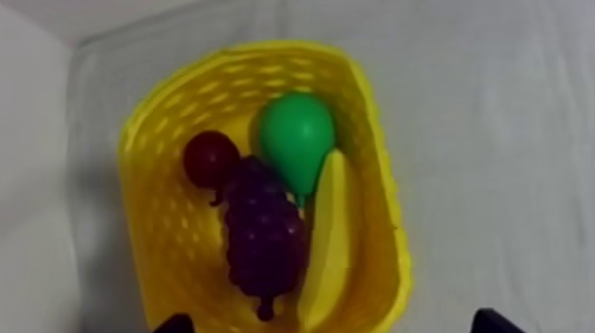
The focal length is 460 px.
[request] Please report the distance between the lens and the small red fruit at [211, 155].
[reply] 379 millimeters
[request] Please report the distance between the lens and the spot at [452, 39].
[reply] 405 millimeters
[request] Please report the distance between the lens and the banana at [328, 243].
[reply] 328 millimeters
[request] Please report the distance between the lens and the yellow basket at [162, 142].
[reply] 358 millimeters
